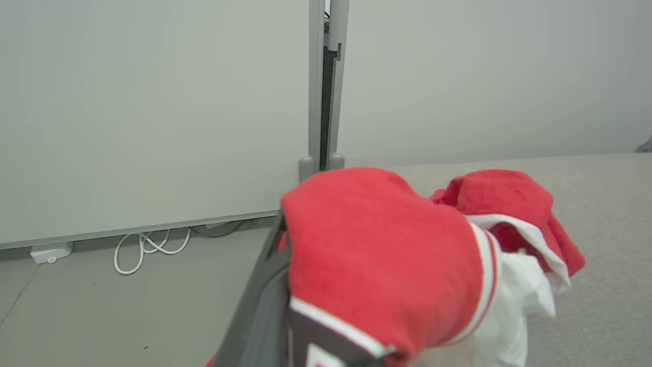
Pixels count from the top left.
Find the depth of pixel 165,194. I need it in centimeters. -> 73.0 cm
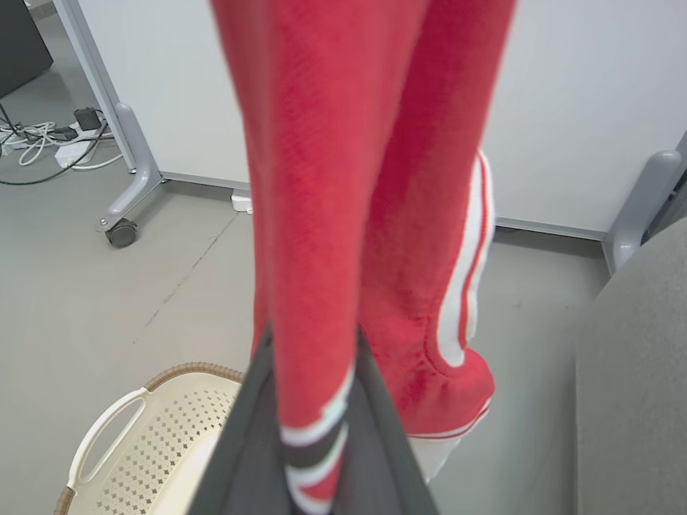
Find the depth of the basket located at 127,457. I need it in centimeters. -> 41.7 cm
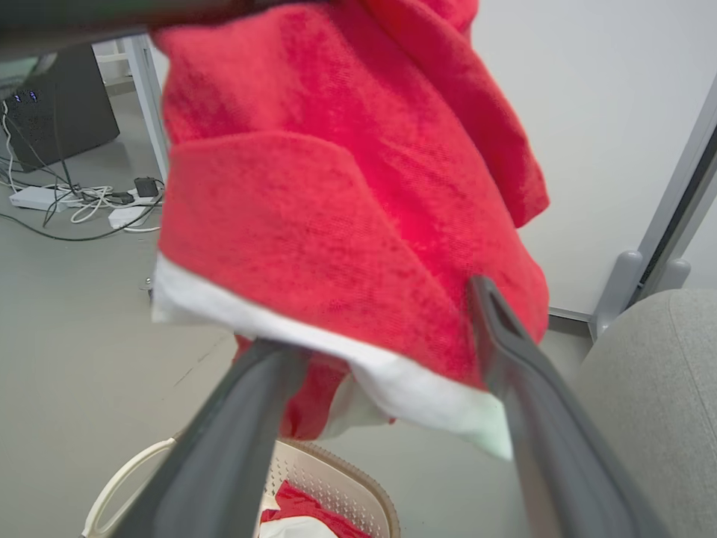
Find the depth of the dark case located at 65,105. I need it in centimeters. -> 168.3 cm
